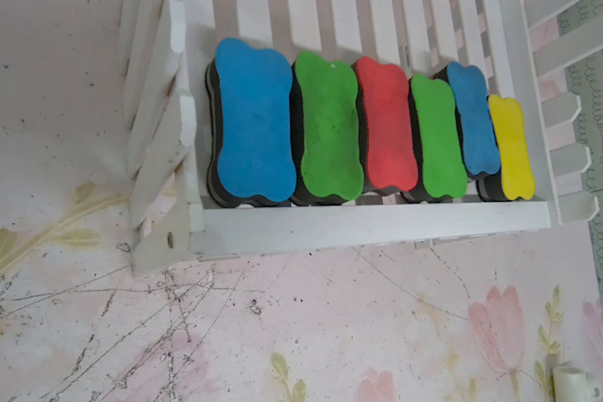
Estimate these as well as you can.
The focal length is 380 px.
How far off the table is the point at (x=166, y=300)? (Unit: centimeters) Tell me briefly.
It's 0.0 centimetres up.

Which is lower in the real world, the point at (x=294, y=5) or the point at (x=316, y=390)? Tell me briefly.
The point at (x=316, y=390) is lower.

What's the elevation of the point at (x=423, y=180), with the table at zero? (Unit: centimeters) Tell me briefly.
It's 15.2 centimetres up.

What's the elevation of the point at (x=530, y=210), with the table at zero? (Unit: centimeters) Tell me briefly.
Its height is 14.2 centimetres.

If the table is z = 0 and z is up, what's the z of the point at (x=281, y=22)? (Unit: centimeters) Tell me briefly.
It's 12.8 centimetres up.

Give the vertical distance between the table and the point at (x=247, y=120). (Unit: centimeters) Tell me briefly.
Its height is 15.1 centimetres.

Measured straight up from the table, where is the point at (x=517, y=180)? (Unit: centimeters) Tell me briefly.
It's 15.1 centimetres up.

